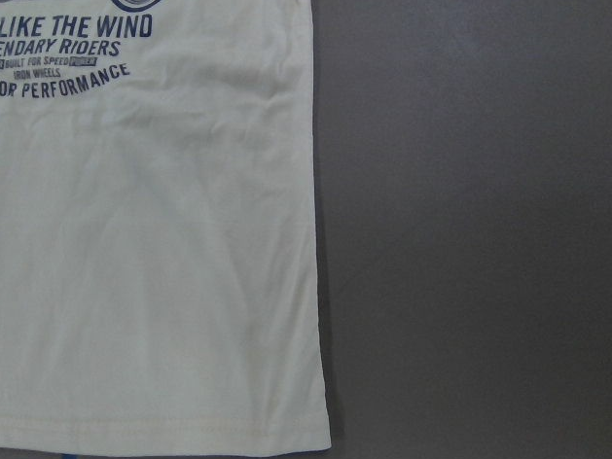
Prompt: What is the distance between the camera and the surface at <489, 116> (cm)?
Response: 28.1 cm

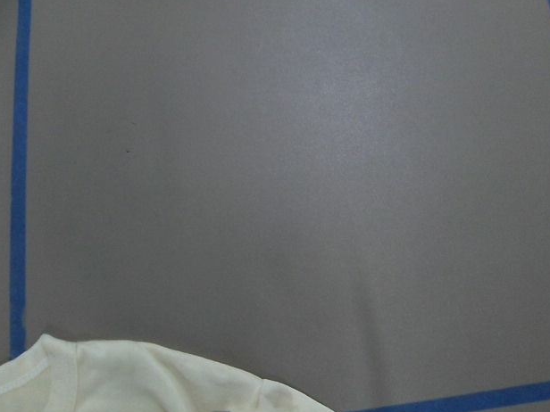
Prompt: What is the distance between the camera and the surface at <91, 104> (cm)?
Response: 29.3 cm

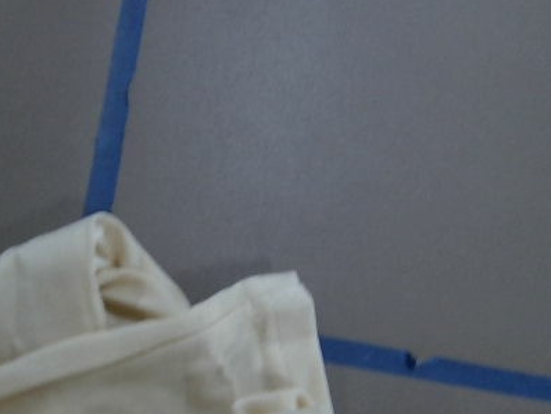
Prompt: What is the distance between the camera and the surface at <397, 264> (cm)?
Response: 26.3 cm

